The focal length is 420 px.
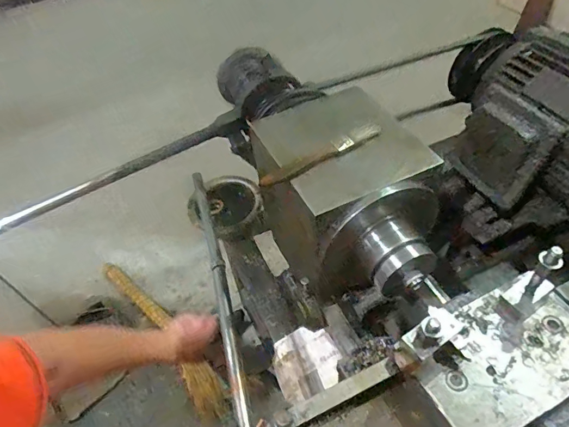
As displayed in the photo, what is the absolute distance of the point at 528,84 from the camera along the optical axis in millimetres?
591

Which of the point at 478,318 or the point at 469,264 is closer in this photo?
the point at 478,318

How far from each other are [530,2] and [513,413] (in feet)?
2.612

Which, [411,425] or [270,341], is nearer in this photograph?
[411,425]

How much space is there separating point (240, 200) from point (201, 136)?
0.197 m

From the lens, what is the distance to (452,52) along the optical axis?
2.324 feet

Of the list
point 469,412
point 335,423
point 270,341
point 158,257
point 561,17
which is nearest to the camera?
point 469,412

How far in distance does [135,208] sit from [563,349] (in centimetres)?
166.6

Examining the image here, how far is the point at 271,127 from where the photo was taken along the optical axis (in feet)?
1.824

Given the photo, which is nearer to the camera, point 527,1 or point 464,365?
point 464,365

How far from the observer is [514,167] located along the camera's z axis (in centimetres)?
57.3

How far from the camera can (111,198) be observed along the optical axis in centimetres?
172.0

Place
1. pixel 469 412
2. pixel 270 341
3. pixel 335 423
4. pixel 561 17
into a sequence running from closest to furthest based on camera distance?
pixel 469 412, pixel 335 423, pixel 270 341, pixel 561 17

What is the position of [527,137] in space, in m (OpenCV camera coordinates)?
(0.317, -0.099, 0.552)

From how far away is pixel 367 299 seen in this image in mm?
568

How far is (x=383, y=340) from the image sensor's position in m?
0.475

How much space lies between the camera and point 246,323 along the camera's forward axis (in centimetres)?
72.0

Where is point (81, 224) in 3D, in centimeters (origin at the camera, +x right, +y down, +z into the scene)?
(-85.2, 4.4, 177.4)

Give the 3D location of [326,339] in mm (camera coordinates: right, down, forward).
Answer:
(60, 178, 600)

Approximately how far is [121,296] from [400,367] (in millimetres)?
1372

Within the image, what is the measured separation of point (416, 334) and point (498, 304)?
11.8cm

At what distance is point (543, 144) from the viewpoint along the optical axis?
0.539m

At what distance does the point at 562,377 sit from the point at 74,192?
620 mm
